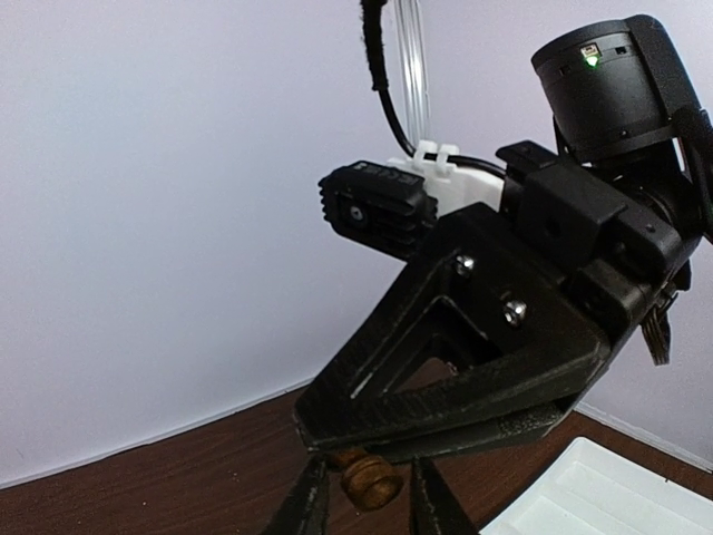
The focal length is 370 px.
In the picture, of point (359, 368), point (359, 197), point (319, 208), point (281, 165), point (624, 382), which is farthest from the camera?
point (319, 208)

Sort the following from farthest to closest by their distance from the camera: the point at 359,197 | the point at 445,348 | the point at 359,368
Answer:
the point at 359,197
the point at 445,348
the point at 359,368

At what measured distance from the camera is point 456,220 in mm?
117

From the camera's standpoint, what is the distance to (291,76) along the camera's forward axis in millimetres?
568

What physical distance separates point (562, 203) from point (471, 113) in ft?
1.99

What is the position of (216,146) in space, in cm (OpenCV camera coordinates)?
(-23.3, -20.5, 52.9)

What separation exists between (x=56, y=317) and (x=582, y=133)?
2.111 ft

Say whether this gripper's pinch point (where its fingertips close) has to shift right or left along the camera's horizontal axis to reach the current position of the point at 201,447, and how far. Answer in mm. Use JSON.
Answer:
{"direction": "left", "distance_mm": 260}

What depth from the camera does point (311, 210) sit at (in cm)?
64.3

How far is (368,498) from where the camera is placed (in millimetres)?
80

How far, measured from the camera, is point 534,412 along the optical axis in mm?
102

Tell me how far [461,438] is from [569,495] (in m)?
0.40

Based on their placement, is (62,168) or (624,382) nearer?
(62,168)

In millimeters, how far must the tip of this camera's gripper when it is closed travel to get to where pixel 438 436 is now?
21

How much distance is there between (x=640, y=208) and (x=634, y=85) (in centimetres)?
7.2

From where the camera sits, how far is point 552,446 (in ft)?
1.45

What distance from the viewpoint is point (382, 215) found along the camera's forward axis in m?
0.16

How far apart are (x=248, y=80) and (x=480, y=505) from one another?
689 millimetres

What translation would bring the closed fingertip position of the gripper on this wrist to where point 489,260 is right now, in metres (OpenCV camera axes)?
(0.035, -0.058, 0.013)

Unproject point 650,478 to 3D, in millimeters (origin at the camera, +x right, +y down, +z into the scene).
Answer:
(332, 234, 310)

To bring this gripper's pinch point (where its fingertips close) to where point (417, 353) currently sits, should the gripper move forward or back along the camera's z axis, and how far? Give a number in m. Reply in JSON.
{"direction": "forward", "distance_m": 0.032}

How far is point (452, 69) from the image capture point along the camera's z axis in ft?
2.02

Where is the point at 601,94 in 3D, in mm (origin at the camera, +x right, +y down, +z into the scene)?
(94, -74, 118)

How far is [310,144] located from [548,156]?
567 mm

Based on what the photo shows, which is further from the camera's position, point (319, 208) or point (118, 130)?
point (319, 208)

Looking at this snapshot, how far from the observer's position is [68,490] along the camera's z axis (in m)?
0.39

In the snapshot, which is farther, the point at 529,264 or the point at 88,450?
the point at 88,450
